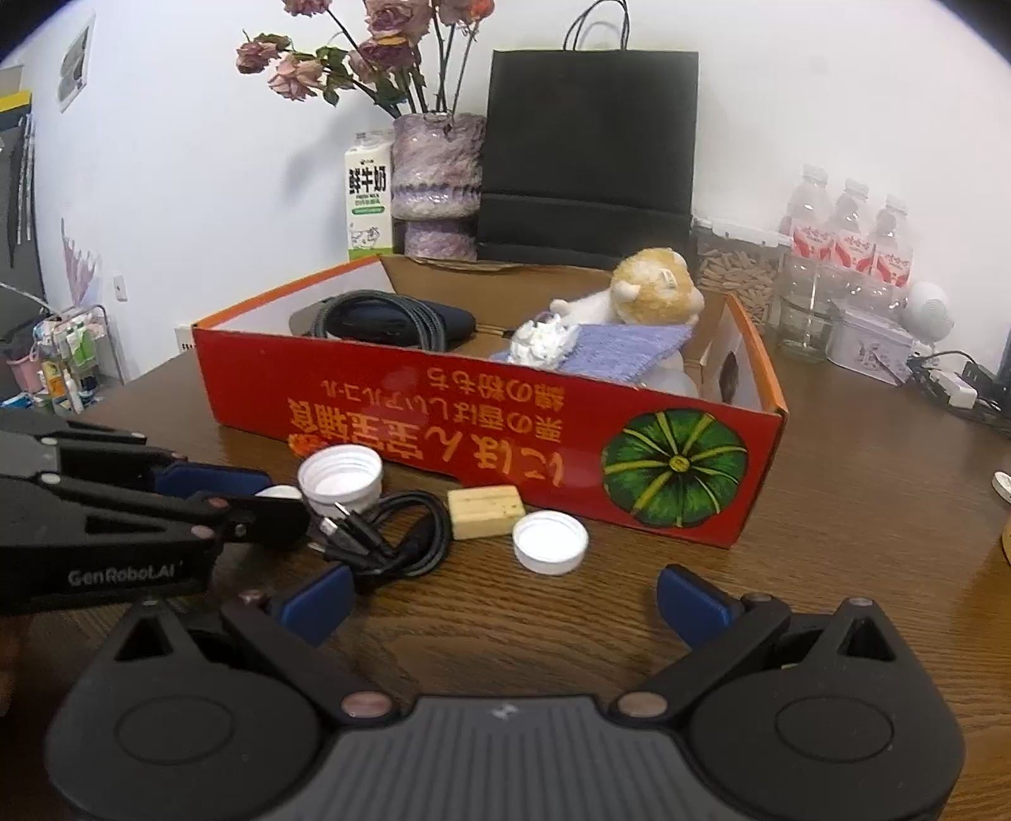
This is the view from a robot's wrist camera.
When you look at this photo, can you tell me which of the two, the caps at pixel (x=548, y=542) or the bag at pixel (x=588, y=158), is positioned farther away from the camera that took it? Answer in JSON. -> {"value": "bag"}
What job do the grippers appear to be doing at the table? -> They seem to be sorting small items on the table, likely putting them into the box.
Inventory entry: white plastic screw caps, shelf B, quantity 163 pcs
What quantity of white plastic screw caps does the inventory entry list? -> The entry lists 163 pcs.
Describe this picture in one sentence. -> Two dark grippers reach over a wooden table with a red box of odds and ends, white caps and a coiled cable, while dried flowers, a black paper bag and bottles stand behind.
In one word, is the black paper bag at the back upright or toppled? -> Upright
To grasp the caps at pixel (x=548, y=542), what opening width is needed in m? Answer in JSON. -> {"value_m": 0.031}
